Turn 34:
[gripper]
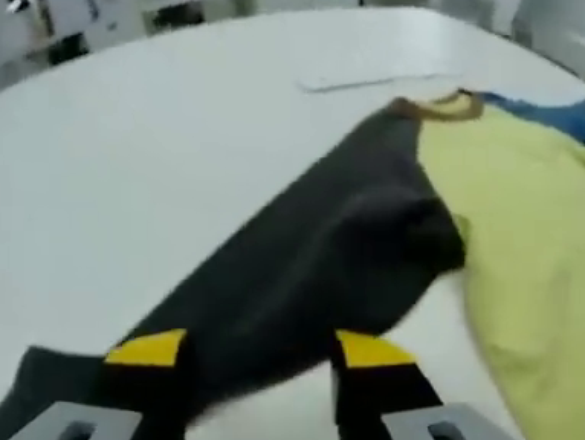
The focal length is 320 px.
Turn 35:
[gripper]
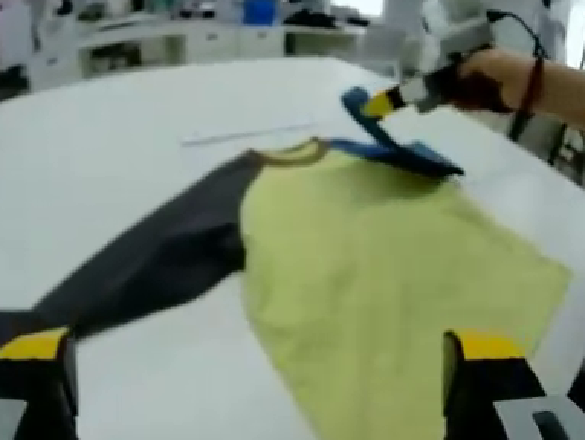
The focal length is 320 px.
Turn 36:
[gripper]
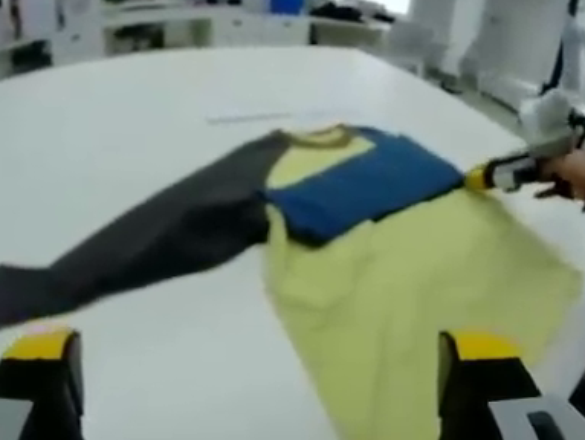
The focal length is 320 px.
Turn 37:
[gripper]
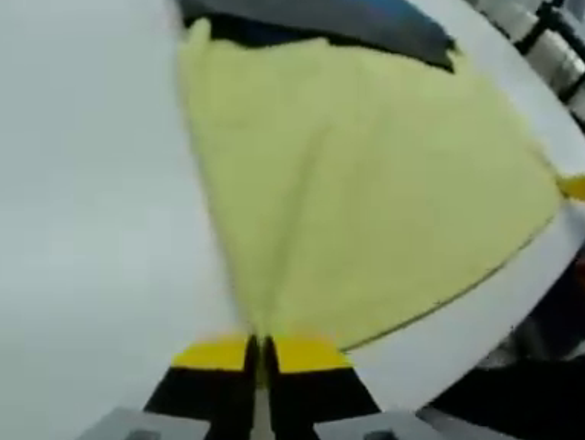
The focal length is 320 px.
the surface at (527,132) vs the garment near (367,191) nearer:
The garment near (367,191).
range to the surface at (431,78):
27.6 centimeters.
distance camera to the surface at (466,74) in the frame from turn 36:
298.7 centimeters.
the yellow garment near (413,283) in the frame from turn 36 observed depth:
28.2 centimeters.
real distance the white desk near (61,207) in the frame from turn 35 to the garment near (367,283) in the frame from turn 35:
36.6 centimeters.
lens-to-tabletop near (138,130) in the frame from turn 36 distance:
44.7 centimeters.
